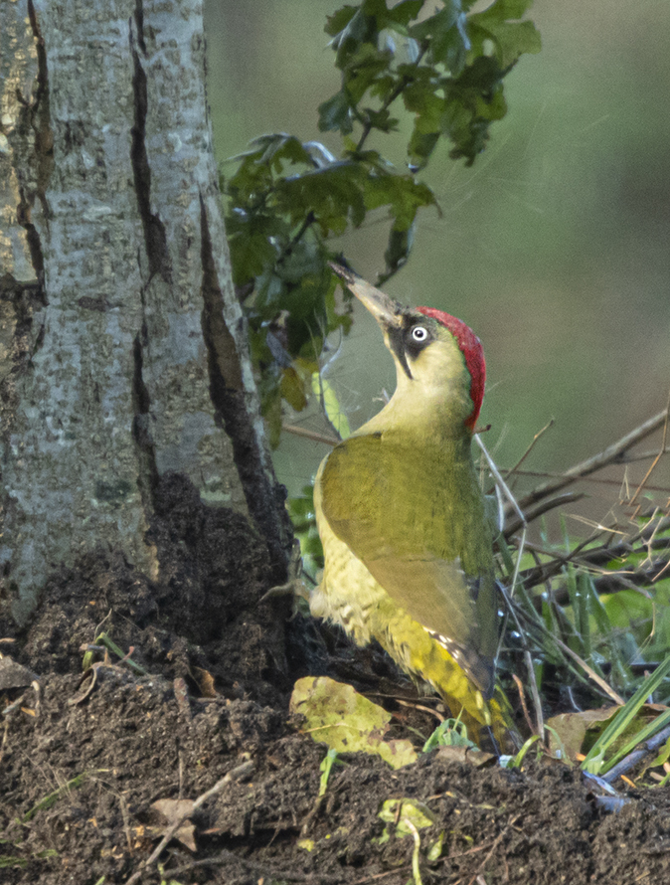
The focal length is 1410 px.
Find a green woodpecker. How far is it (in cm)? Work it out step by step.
Position in the image: (418, 516)
Edges: (402, 305), (477, 739)
Size in pixels = √((477 - 402)² + (739 - 305)²) = 440 px
Physical size ≈ 25.0 cm
Depth = focal length · physical size / size in pixels = 1410 · 25.0 / 440 = 80.1 cm
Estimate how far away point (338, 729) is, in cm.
65.7
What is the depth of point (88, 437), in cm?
70.2
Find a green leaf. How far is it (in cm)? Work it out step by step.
Position in the image: (347, 720)
Edges: (293, 688), (415, 761)
Size in pixels = √((415 - 293)² + (761 - 688)²) = 142 px
Physical size ≈ 6.6 cm
Depth = focal length · physical size / size in pixels = 1410 · 6.6 / 142 = 65.5 cm
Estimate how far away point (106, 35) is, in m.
0.693
